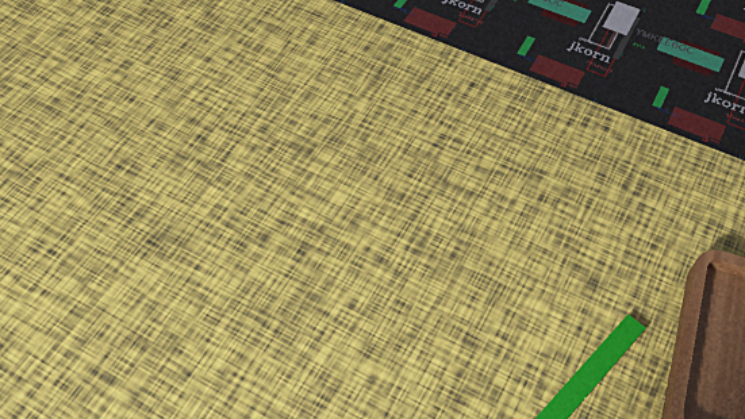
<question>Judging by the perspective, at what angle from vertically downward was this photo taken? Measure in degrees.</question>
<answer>32</answer>
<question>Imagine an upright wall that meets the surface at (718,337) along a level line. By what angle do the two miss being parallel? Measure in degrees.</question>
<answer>90</answer>
